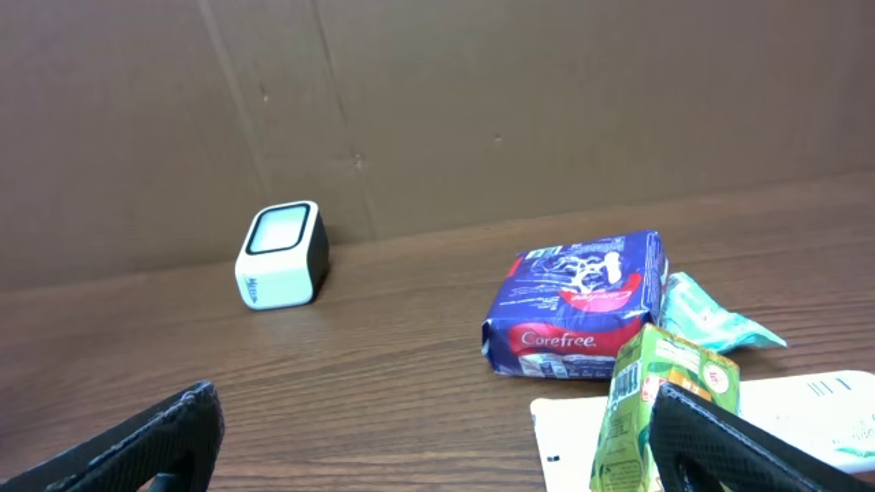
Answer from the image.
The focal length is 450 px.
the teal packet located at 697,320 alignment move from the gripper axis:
right: 19.8 centimetres; down: 11.9 centimetres
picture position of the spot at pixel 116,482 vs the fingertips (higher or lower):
lower
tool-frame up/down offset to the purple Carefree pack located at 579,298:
down: 9.7 centimetres
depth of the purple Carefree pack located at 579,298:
31.9 centimetres
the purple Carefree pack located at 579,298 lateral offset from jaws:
right: 10.3 centimetres
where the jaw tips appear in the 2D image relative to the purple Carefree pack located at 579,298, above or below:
below
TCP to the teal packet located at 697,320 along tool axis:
20.8 centimetres
